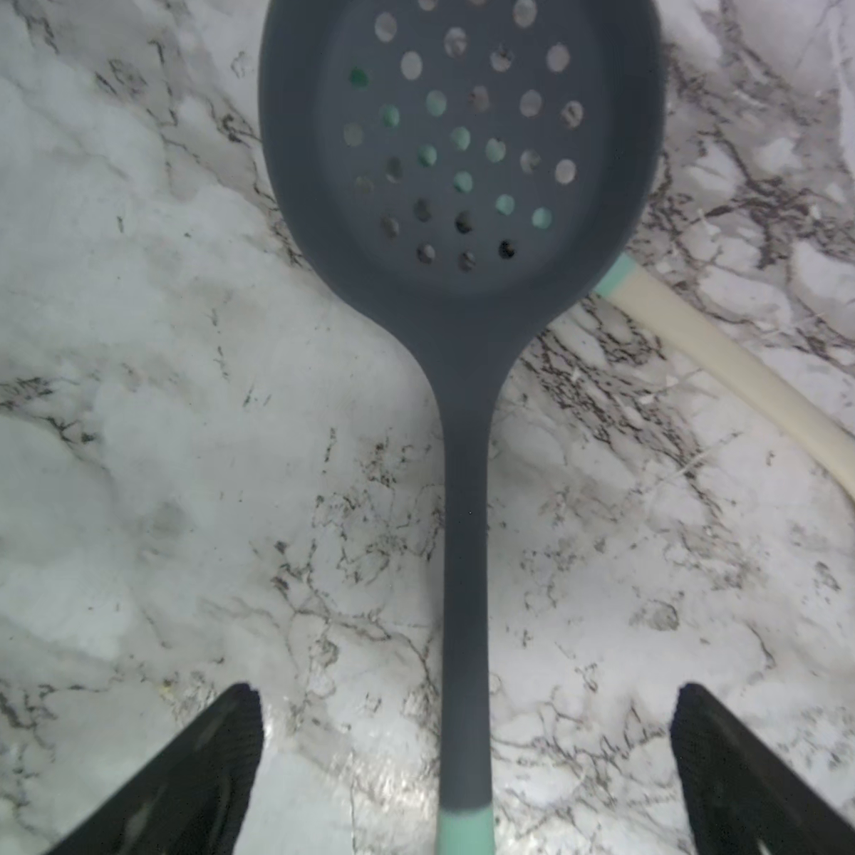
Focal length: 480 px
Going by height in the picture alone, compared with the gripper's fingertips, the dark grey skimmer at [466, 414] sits higher.
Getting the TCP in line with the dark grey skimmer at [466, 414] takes 0.3 cm right and 3.1 cm up.
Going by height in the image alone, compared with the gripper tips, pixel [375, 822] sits lower.
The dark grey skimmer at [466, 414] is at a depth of 13.7 cm.
